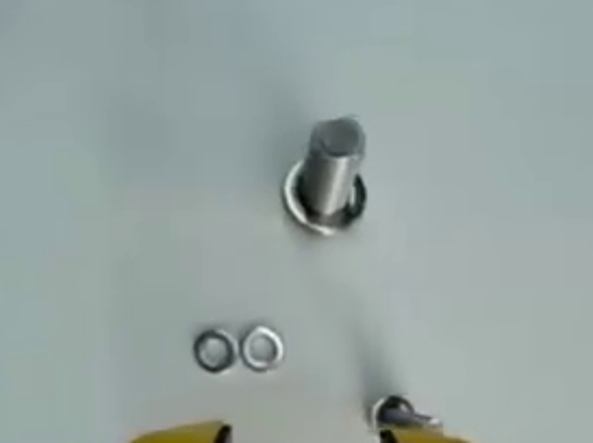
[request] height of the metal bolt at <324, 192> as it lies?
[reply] 6.7 cm
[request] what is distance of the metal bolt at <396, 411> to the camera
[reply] 18.0 cm
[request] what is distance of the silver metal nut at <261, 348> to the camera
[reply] 19.2 cm
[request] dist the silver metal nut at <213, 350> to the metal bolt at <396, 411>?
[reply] 8.2 cm
